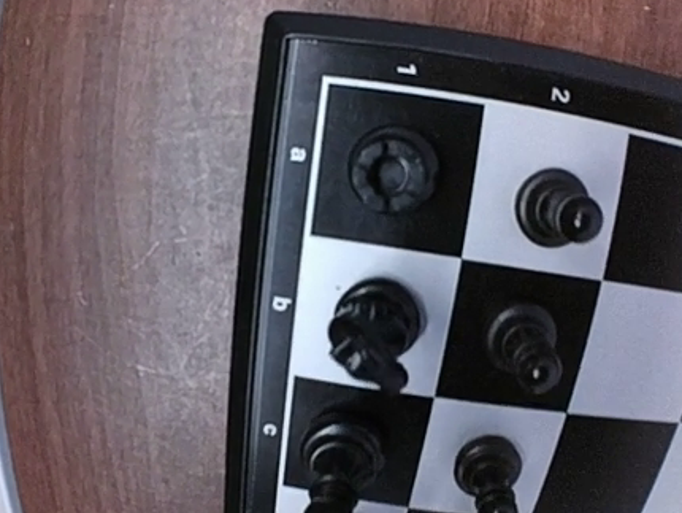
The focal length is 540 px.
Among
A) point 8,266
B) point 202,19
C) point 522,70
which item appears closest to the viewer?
point 522,70

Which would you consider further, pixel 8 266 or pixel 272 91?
pixel 8 266

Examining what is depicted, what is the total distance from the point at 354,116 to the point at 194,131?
4.4 centimetres

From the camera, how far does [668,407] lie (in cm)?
10.9

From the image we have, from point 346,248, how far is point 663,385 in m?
0.081

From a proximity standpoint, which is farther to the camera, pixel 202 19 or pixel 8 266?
pixel 8 266

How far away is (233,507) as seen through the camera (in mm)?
130

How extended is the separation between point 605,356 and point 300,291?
69 millimetres

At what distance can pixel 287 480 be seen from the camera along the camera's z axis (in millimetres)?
124

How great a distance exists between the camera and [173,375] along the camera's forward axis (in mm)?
141

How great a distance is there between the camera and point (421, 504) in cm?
12.1

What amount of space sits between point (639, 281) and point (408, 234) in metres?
0.052

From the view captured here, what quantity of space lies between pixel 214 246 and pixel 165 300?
0.021m

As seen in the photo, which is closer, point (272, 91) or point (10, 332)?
point (272, 91)

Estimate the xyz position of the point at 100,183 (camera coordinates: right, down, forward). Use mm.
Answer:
(-63, -19, 132)

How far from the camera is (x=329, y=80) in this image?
10.4 centimetres

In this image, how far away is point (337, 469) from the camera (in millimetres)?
115

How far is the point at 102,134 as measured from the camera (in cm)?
12.9

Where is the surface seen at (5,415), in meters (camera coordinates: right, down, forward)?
(-0.114, 0.054, 0.154)

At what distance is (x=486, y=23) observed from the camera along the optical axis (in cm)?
11.3

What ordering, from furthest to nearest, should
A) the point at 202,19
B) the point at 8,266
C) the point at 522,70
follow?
the point at 8,266 → the point at 202,19 → the point at 522,70

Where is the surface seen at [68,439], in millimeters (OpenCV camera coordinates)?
(-87, 58, 151)
